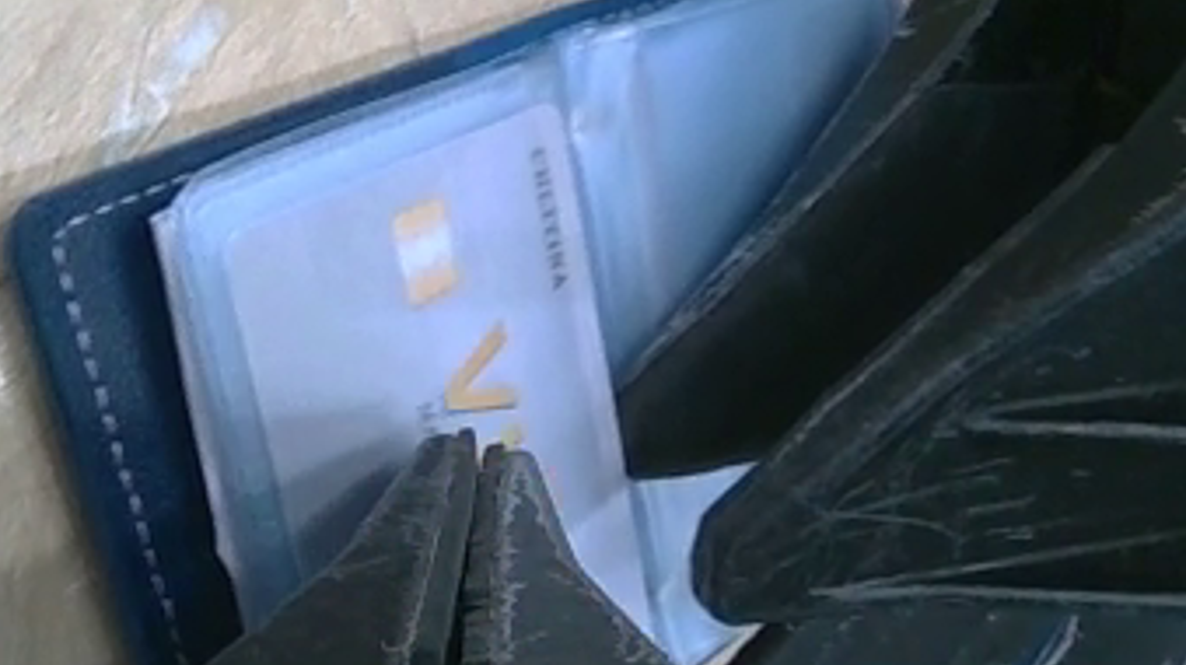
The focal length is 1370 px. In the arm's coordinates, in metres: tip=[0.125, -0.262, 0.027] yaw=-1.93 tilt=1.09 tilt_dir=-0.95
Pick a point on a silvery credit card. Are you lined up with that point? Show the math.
Silvery credit card: at (414, 302)
Going straight down, the gripper lands at: (372, 460)
Offset right in the image ≈ -0.002 m
Offset up in the image ≈ 0.019 m
Image right, in the arm's axes = (cos(yaw), sin(yaw)) = (cos(-1.93), sin(-1.93)) = (-0.352, -0.936)
Image up, in the arm's axes = (-sin(yaw), cos(yaw)) = (0.936, -0.352)
Move = offset right × image right + offset up × image up = -0.002 × (-0.352, -0.936) + 0.019 × (0.936, -0.352) = (0.018, -0.005) m
Goal = tip + move = (0.125, -0.262) + (0.018, -0.005) = (0.143, -0.267) m
Length of the move = √(0.018² + (-0.005)²) = 0.019 m
Lined up (within 0.02 m)? 0.019 < 0.02, so yes
